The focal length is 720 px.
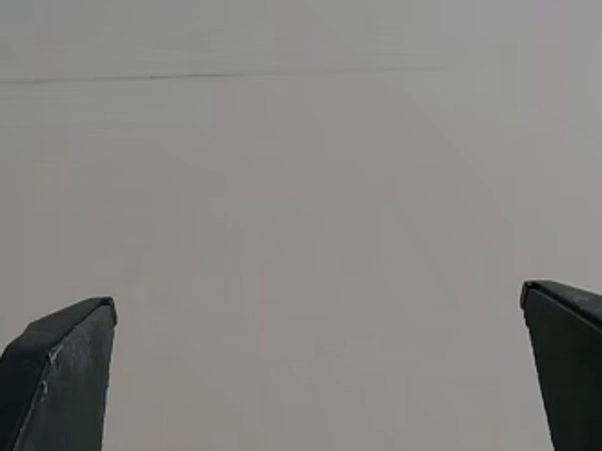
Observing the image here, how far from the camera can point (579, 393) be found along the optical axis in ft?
0.341

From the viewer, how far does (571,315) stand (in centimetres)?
10.8

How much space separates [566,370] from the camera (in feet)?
0.359

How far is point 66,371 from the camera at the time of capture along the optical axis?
0.329 ft

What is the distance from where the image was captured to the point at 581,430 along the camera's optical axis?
0.103 metres

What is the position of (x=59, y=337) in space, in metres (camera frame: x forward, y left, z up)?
(0.102, 0.035, -0.016)

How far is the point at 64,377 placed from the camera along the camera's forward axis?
9.9cm

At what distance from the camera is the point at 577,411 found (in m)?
0.105

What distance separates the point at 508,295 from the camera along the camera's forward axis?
0.277 metres

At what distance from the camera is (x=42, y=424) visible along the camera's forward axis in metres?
0.089
